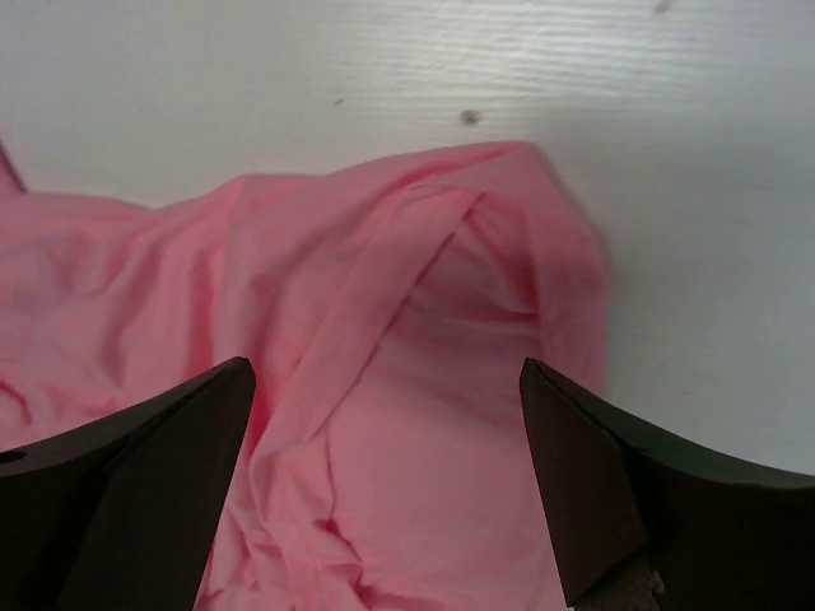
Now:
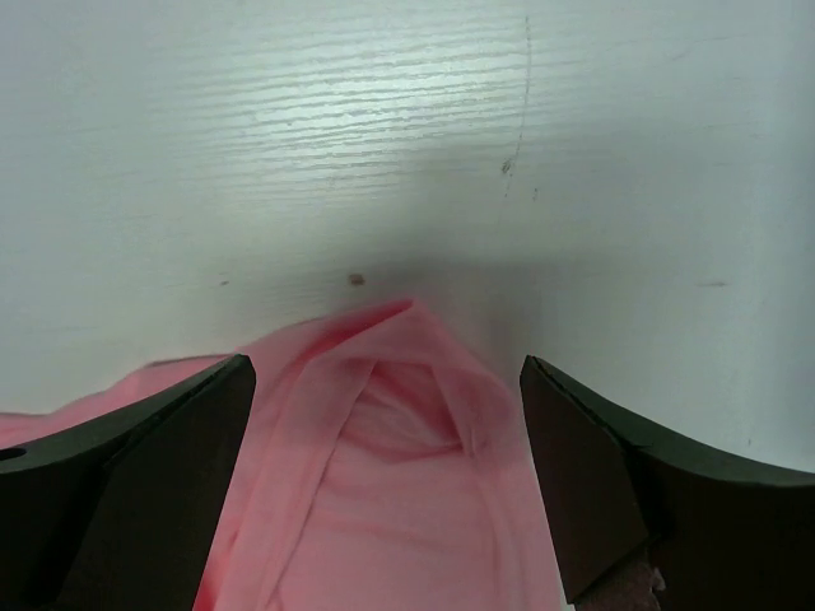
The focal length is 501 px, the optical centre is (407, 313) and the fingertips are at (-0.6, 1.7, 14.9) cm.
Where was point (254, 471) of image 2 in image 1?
[329, 297]
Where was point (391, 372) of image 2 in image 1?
[484, 219]
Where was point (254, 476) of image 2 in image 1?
[328, 303]
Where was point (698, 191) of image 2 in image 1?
out of view
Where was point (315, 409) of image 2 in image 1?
[399, 245]
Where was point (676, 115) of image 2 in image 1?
out of view
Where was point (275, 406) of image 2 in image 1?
[362, 236]
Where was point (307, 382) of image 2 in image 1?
[398, 215]
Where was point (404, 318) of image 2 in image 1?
[510, 160]
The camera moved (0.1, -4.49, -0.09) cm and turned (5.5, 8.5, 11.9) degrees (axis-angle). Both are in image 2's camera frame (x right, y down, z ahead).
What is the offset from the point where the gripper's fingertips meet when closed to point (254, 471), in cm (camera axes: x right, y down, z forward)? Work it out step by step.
In image 1: (329, 297)
Lens distortion: small
Corrected for the turn = (329, 297) rotated by (-5.5, -8.5, -11.9) degrees = (254, 370)
Disparity in y = 370 − 471 = -101 px
Pixels from centre = 370 − 313 = 57 px
Depth = (focal length × move down − pixels from centre × move ahead) ÷ disparity = (501 × (-4.49) − 57 × (-0.09)) ÷ (-101) = (-2249.49 − (-5.13)) ÷ (-101) = -2244.36 ÷ (-101) = 22.2 cm
Right of the camera ≈ -6.9 cm
Down from the camera ≈ 7.1 cm
Offset = (right, down, depth) − fingertips = (-6.9, 7.1, 22.2) − (-0.6, 1.7, 14.9) = (-6.3, 5.4, 7.3) cm
Between the fingers? no
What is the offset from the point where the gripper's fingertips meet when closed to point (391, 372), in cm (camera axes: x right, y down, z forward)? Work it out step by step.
In image 1: (484, 219)
Lens distortion: small
Corrected for the turn = (484, 219) rotated by (-5.5, -8.5, -11.9) degrees = (393, 263)
Disparity in y = 263 − 372 = -109 px
Pixels from centre = 263 − 313 = -50 px
Depth = (focal length × move down − pixels from centre × move ahead) ÷ disparity = (501 × (-4.49) − (-50) × (-0.09)) ÷ (-109) = (-2249.49 − 4.5) ÷ (-109) = -2253.99 ÷ (-109) = 20.7 cm
Right of the camera = (x − centre x) × depth ÷ focal length = (391 − 407) × 20.7 ÷ 501 = -0.7 cm
Down from the camera = (y − centre y) × depth ÷ focal length = (372 − 313) × 20.7 ÷ 501 = 2.4 cm
Offset = (right, down, depth) − fingertips = (-0.7, 2.4, 20.7) − (-0.6, 1.7, 14.9) = (-0.1, 0.7, 5.8) cm
Between the fingers? no
